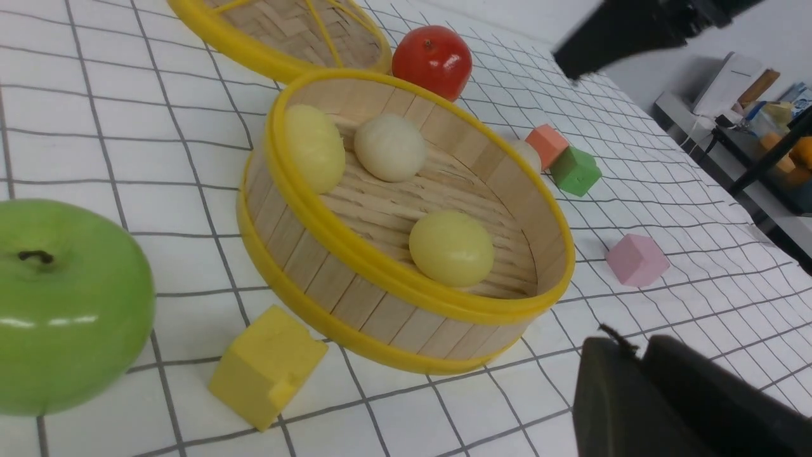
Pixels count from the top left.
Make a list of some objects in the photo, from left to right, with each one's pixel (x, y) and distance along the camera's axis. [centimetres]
1. green apple: [77, 296]; 19.3 cm
2. yellow cube: [266, 365]; 24.7 cm
3. round wooden basket: [283, 40]; 47.4 cm
4. round wooden basket: [339, 259]; 28.8 cm
5. red apple: [436, 59]; 50.8 cm
6. orange cube: [549, 143]; 58.5 cm
7. green cube: [575, 171]; 58.8 cm
8. pink cube: [637, 261]; 51.3 cm

